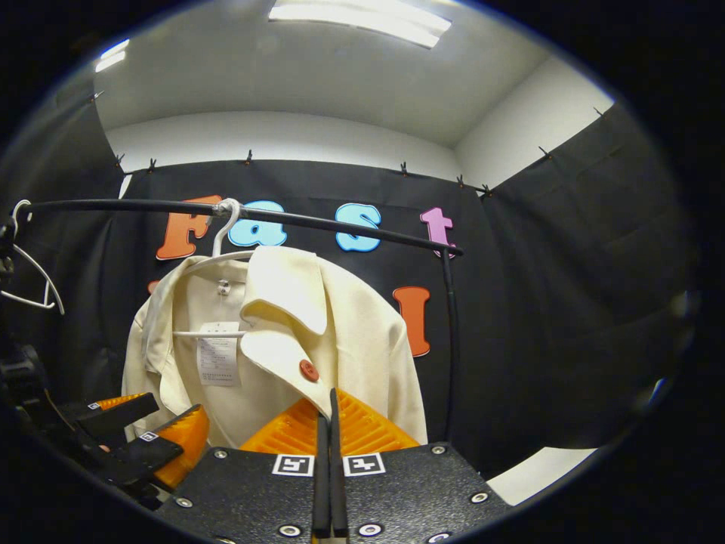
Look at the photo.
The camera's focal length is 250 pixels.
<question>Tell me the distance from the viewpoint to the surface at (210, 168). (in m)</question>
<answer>Roughly 0.919 m.</answer>
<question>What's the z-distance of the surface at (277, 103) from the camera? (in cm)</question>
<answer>Roughly 153.5 cm.</answer>
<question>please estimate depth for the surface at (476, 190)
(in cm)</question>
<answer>Roughly 135.5 cm.</answer>
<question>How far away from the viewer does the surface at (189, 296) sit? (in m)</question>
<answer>Roughly 0.266 m.</answer>
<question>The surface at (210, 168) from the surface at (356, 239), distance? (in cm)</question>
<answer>Roughly 83.5 cm.</answer>
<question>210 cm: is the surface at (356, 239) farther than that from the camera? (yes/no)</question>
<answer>No.</answer>
